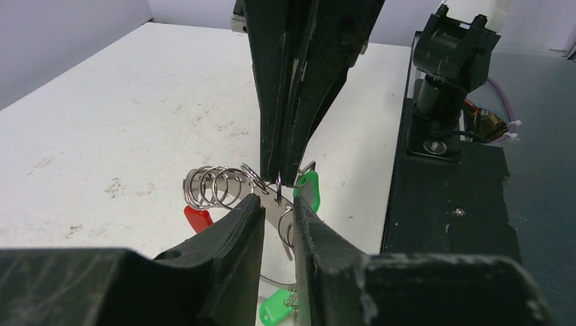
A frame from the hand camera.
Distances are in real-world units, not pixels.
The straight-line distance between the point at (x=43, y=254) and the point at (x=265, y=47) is 10.6 cm.
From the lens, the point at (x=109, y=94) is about 56.6 cm away.
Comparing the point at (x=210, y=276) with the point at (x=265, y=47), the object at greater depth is the point at (x=265, y=47).
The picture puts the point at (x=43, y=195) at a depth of 39.3 cm.
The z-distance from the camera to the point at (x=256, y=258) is 12.8 cm.
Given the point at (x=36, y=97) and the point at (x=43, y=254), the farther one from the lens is the point at (x=36, y=97).
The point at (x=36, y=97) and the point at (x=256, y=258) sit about 67.8 cm from each other.
